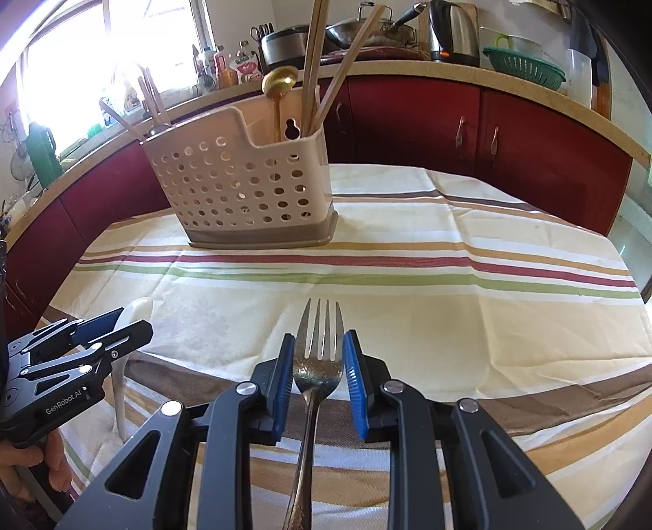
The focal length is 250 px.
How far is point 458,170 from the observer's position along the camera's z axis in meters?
0.481

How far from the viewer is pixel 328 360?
4.42 inches

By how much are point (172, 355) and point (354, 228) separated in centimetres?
21.6

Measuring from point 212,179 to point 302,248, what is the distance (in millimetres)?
112

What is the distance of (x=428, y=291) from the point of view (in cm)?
18.6

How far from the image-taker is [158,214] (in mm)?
389

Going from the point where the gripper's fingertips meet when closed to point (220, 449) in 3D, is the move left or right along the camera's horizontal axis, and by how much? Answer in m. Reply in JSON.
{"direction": "left", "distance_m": 0.027}

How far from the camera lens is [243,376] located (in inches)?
6.34

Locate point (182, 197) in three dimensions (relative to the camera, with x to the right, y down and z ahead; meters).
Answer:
(-0.146, -0.088, 0.232)

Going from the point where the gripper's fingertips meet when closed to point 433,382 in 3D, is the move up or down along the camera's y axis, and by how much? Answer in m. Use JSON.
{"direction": "down", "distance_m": 0.029}

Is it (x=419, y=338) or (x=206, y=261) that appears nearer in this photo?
(x=419, y=338)

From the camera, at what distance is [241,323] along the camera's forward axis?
0.637 ft

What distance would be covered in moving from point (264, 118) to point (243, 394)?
0.241m

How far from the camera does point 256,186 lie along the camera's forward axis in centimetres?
20.6

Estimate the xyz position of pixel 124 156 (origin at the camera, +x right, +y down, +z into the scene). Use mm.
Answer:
(-555, -352, 488)

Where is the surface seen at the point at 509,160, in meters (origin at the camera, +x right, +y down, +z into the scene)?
(0.414, -0.256, 0.375)

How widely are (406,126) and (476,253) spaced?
0.466 metres

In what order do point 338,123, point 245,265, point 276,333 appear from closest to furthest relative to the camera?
1. point 276,333
2. point 245,265
3. point 338,123

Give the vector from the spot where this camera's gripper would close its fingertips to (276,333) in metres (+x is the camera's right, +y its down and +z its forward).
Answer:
(-0.032, 0.004, 0.054)

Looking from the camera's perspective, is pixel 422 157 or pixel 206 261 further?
pixel 422 157

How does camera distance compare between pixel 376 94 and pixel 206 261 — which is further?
pixel 376 94

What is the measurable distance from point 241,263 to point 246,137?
12.5cm

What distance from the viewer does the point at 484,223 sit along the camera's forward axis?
0.236m

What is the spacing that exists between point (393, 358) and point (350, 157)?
0.705 metres

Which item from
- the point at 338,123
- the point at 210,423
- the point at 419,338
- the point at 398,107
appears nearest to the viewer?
the point at 210,423

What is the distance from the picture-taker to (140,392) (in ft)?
0.514

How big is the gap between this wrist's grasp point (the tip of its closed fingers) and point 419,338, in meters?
0.077
